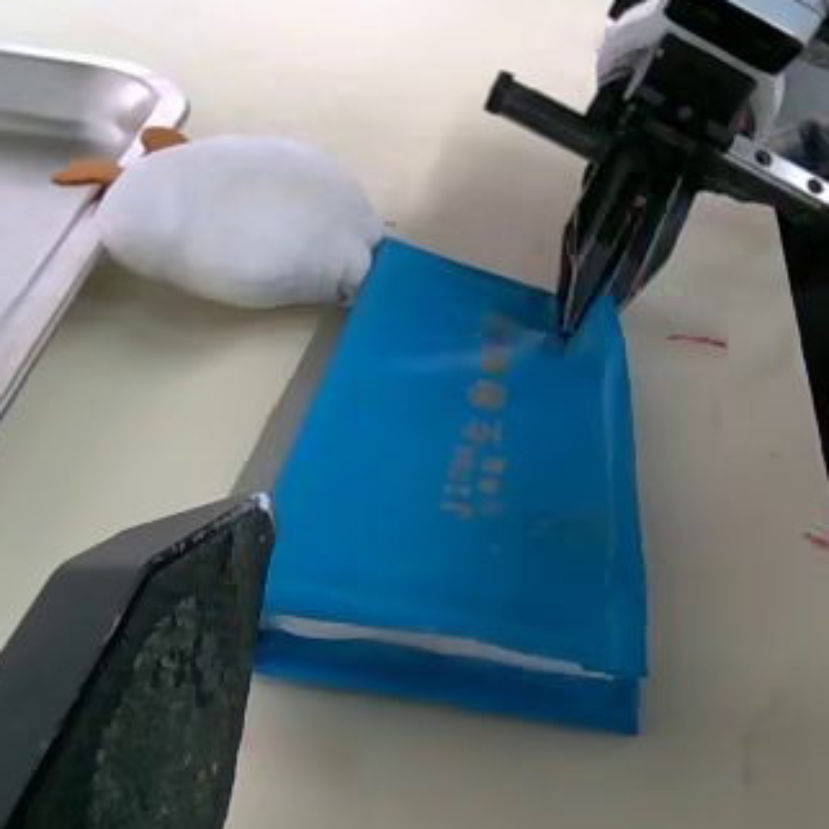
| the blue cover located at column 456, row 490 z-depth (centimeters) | 24 |
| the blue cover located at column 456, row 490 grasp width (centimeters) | 8 |
